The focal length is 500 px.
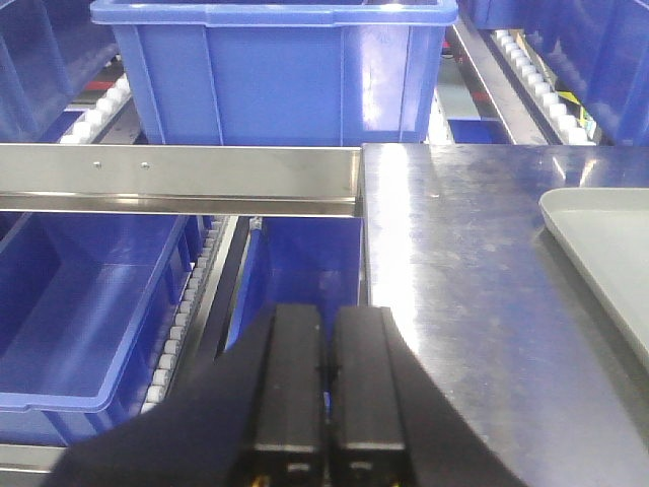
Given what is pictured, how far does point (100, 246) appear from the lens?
1151mm

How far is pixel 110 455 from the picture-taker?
0.204ft

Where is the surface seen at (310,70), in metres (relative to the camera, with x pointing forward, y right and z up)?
(0.505, -0.006, 0.150)

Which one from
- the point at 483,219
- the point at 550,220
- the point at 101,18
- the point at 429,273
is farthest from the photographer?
the point at 101,18

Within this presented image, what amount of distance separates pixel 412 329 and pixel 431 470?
0.773 feet

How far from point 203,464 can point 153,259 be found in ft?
3.84

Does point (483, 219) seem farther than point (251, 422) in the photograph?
Yes

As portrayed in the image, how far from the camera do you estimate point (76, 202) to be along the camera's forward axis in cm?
61.4

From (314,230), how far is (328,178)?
0.54 meters

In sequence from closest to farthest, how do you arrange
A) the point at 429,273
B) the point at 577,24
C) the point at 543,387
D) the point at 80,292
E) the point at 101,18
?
the point at 543,387 < the point at 429,273 < the point at 101,18 < the point at 577,24 < the point at 80,292

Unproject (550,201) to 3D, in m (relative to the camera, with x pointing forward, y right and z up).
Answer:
(0.395, 0.182, 0.014)

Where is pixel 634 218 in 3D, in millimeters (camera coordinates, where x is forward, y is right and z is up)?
(387, 242, 1)

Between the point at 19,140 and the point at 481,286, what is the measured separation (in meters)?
0.56

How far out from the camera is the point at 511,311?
1.008 feet

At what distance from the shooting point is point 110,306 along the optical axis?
1075 millimetres

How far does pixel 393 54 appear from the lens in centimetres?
49.1

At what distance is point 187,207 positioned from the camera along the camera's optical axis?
617 mm

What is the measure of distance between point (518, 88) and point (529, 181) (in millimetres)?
339

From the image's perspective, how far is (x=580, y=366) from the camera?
0.27 meters

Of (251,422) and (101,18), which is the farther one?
(101,18)

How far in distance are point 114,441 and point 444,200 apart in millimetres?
390

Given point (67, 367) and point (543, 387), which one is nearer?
point (543, 387)

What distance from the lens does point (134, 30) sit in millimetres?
483
